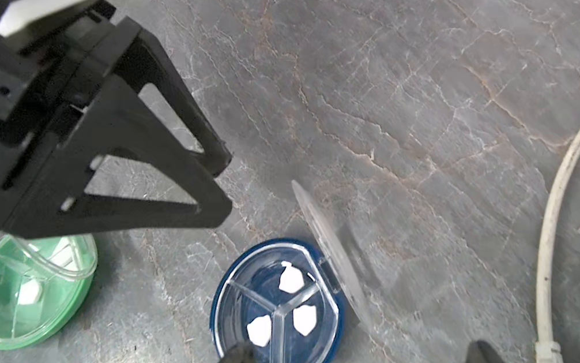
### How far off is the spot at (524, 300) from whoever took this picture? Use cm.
19.5 centimeters

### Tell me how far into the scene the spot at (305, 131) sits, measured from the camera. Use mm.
272 millimeters

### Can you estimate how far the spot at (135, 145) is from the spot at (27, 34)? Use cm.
4.8 centimeters

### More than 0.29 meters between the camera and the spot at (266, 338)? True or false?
false

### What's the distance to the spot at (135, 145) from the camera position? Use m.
0.168 meters

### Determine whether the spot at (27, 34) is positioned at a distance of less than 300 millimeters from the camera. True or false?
true

